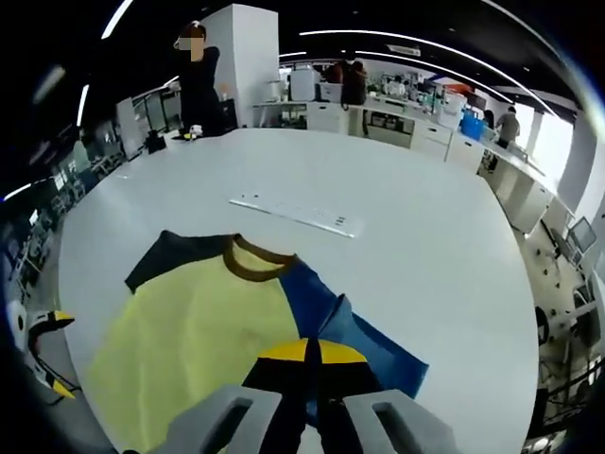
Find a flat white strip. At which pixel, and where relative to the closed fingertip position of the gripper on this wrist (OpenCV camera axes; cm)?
(298, 213), offset (-3.3, -11.7, 26.2)

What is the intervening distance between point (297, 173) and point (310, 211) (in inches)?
6.72

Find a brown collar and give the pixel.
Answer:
[252,265]

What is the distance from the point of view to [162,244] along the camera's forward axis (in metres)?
0.326

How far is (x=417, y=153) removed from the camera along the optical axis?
2.123 feet

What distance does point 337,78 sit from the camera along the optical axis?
156.1 centimetres

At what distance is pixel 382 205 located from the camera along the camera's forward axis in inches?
15.85

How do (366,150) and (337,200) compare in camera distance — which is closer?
(337,200)

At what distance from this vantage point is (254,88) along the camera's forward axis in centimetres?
207.0

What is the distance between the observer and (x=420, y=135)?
4.967ft

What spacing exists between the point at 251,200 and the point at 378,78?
5.307 metres

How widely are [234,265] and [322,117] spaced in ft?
6.996

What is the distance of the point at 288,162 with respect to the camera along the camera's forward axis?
0.561 meters

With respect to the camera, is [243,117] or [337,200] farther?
[243,117]

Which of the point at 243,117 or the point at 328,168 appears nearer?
the point at 328,168

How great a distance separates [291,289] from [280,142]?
0.647m

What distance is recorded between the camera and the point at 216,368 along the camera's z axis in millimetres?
180

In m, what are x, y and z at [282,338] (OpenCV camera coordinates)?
(-0.030, 0.105, 0.207)

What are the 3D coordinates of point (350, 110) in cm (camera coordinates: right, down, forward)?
(46.9, -154.1, 188.3)
